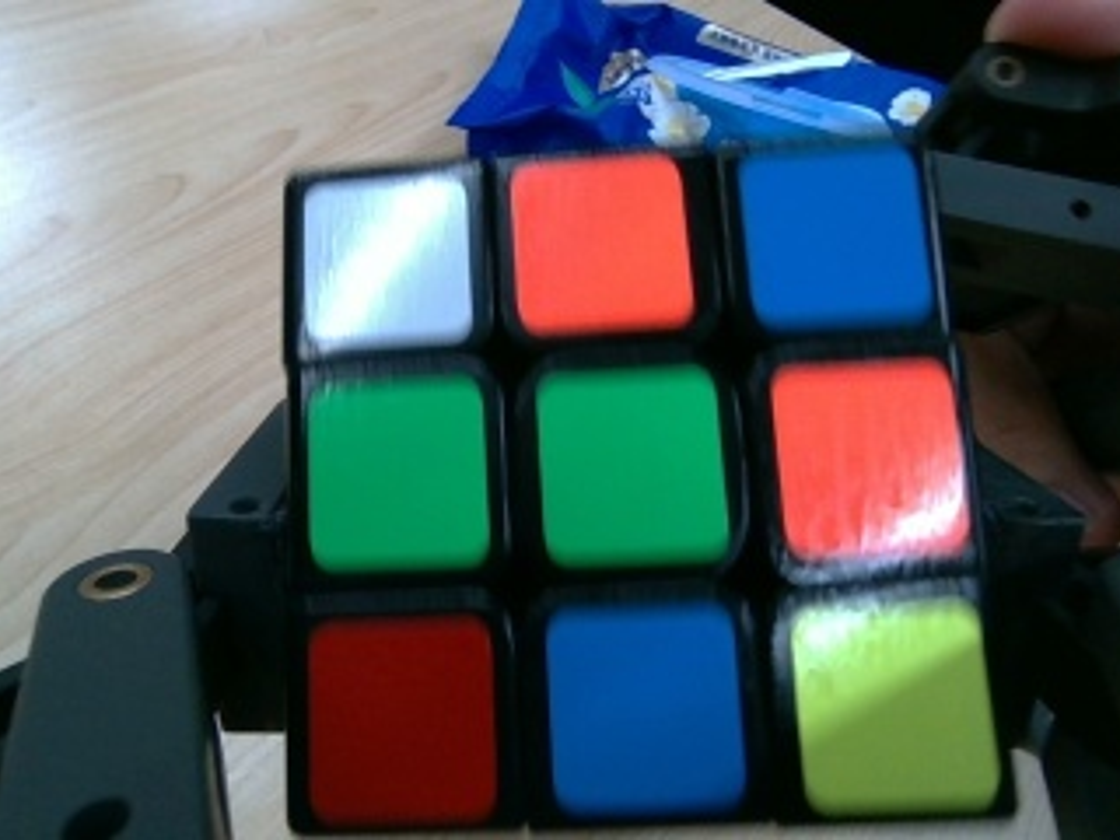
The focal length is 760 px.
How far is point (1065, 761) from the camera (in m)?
0.067
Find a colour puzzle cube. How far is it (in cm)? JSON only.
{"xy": [635, 530], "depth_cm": 6.6}
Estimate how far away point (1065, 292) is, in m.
0.114
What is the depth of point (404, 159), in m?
0.298
